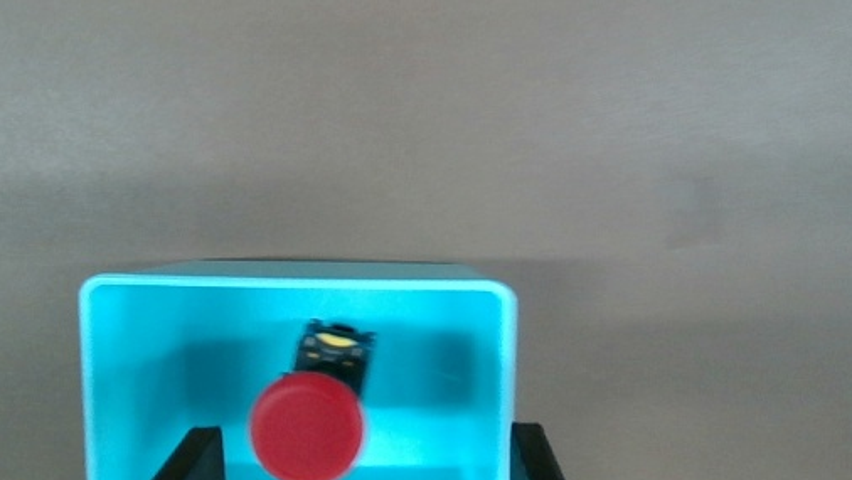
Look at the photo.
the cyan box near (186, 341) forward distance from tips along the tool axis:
12 cm.
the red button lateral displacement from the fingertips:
Left: 2 cm.
